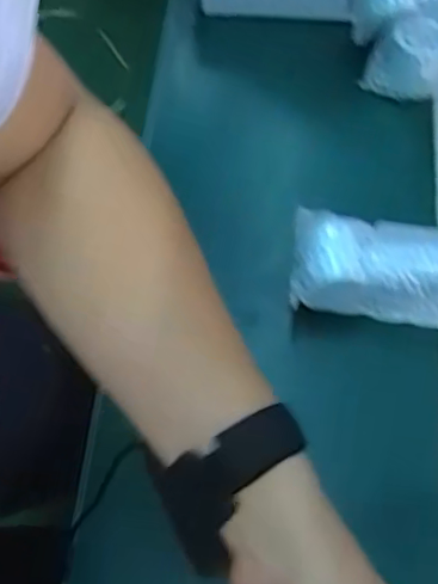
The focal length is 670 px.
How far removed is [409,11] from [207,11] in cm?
23.1

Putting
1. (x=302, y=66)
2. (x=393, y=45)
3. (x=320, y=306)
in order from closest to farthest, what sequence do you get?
(x=320, y=306)
(x=393, y=45)
(x=302, y=66)

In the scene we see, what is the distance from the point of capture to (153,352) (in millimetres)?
327

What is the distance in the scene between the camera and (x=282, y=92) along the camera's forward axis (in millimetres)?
783

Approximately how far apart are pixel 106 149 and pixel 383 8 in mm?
468

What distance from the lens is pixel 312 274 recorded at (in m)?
0.569

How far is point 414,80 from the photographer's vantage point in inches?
26.77

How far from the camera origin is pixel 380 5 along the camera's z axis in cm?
67.7

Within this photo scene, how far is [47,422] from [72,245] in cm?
32.1

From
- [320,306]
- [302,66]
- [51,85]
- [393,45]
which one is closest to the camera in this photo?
[51,85]

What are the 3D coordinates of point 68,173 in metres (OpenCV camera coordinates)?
(-0.069, -0.054, 0.324)

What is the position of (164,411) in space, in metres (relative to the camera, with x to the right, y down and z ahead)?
(-0.026, 0.057, 0.317)

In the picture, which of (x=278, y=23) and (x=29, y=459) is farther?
(x=278, y=23)

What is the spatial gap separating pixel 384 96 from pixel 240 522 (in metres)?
0.559

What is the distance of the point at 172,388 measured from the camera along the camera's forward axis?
322 millimetres

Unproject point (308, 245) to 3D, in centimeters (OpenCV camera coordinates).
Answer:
(7.7, -3.9, 57.4)

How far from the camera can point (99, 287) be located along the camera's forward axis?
32.9 cm

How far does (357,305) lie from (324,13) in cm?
38.3

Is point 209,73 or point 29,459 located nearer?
point 29,459

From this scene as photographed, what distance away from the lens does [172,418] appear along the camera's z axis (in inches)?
12.41

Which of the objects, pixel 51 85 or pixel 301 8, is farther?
pixel 301 8

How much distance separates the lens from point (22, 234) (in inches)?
12.76

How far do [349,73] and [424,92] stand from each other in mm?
95
